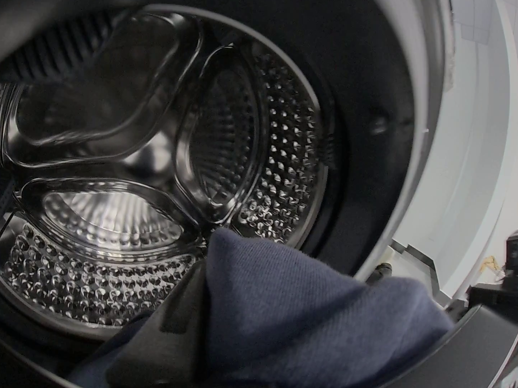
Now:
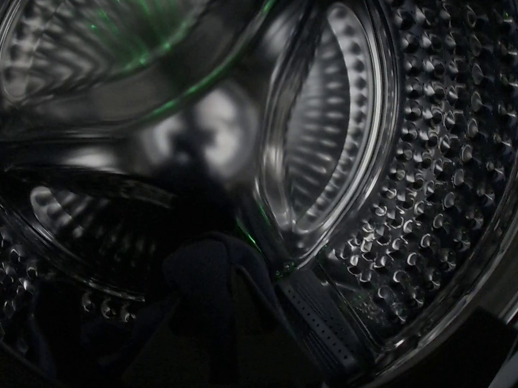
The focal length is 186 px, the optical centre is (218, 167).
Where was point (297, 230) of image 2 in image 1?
[212, 204]
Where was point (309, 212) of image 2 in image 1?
[221, 194]
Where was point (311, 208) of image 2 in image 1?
[219, 189]
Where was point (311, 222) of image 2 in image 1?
[222, 200]
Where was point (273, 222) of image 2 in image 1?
[193, 199]
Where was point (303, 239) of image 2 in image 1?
[218, 210]
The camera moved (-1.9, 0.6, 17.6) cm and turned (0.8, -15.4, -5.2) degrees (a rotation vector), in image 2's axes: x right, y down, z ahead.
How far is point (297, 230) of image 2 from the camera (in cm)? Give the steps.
Match in image 1: (212, 204)
Lens distortion: too large to triangulate
Depth ≈ 24.2 cm
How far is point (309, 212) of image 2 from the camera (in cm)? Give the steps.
Match in image 1: (221, 194)
Lens distortion: too large to triangulate
Depth ≈ 24.1 cm
